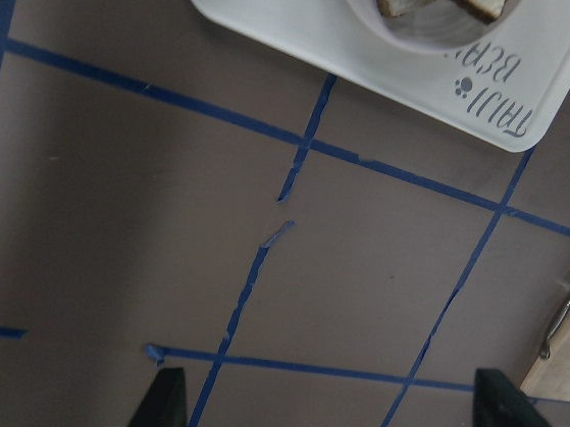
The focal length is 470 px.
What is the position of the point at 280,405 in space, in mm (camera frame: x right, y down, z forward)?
(-5, 214, 530)

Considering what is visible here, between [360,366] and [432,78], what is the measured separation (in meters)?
0.32

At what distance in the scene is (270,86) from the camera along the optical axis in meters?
0.39

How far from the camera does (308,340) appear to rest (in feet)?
1.66

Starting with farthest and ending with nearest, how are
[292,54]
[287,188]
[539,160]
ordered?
[539,160], [287,188], [292,54]

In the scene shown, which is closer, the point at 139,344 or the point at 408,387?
the point at 139,344

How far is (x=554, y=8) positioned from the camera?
1.451 ft

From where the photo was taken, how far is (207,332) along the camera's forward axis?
18.20 inches

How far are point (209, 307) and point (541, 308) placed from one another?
42.8cm

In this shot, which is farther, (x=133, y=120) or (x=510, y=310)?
(x=510, y=310)

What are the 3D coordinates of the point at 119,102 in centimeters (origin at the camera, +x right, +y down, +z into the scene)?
(-12.6, -8.5, 36.2)

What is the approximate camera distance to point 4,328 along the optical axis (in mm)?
404

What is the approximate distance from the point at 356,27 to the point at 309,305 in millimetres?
269

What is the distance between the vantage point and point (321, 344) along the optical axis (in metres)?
0.51

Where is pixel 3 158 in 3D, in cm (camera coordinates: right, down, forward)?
(-20.9, -4.1, 35.3)

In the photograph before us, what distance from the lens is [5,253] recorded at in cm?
38.0

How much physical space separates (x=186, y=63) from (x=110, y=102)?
0.06m

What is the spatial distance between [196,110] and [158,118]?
3.0 centimetres

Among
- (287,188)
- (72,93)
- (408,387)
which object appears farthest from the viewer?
(408,387)

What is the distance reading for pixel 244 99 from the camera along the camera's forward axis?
389 mm

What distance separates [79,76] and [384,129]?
261 millimetres

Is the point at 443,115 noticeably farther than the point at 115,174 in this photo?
Yes

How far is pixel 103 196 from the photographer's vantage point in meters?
0.39
